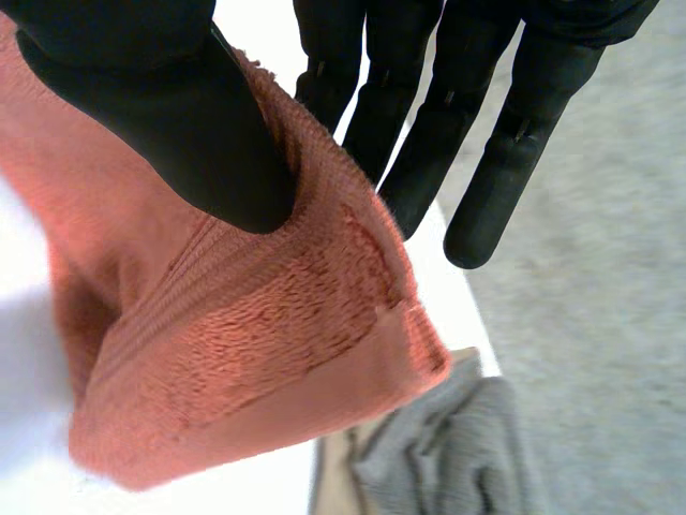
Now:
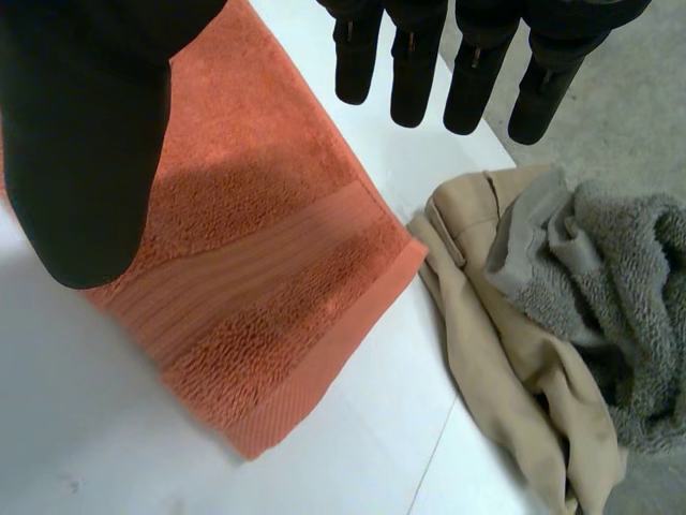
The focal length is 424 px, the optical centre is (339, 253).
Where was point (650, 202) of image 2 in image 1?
[478, 452]
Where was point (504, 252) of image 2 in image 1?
[375, 444]
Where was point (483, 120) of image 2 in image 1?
[459, 267]
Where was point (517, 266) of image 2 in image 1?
[375, 463]
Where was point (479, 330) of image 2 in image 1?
[344, 497]
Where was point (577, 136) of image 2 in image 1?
[533, 308]
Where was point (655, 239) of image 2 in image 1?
[475, 482]
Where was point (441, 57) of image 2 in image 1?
[436, 204]
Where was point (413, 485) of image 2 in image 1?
out of view
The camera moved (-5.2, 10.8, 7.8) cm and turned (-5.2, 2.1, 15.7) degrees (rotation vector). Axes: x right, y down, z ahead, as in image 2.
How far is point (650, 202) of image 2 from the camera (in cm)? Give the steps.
In image 1: (478, 452)
Lens distortion: small
With the camera's turn undone = (478, 452) rotated by (5.2, -2.1, -15.7) degrees = (498, 365)
Parallax in y = 365 - 202 = 163 px
Pixels from centre = 365 - 253 = 112 px
Depth = (focal length · move down - pixels from centre · move ahead) / parallax = (424 · 10.8 - 112 · 7.8) / 163 = (4579.2 - 873.6) / 163 = 3705.6 / 163 = 22.7 cm
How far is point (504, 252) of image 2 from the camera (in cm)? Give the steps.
In image 1: (375, 444)
Lens distortion: small
With the camera's turn undone = (375, 444) rotated by (5.2, -2.1, -15.7) degrees = (402, 385)
Parallax in y = 385 - 252 = 133 px
Pixels from centre = 385 - 253 = 132 px
Depth = (focal length · move down - pixels from centre · move ahead) / parallax = (424 · 10.8 - 132 · 7.8) / 133 = (4579.2 - 1029.6) / 133 = 3549.6 / 133 = 26.7 cm
